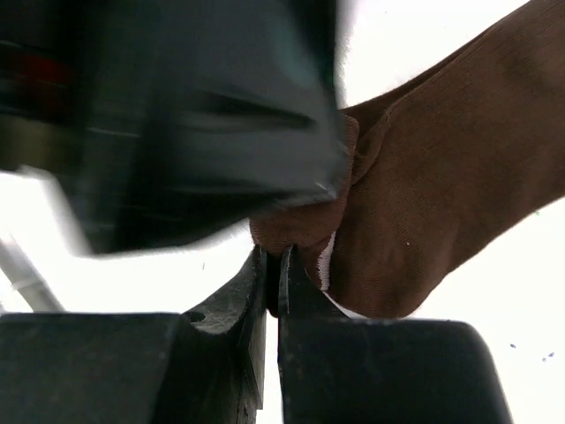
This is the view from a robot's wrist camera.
far object the point at (200, 335) vs the point at (286, 203)	The point at (286, 203).
the point at (312, 402) distance from lens	2.9 centimetres.
measured depth of the point at (471, 162)	15.0 centimetres.
estimated depth of the point at (481, 168)	14.9 centimetres.
closest between the point at (323, 39) and the point at (538, 208)	The point at (323, 39).
Distance (the point at (312, 402), the point at (323, 39))	7.0 centimetres.
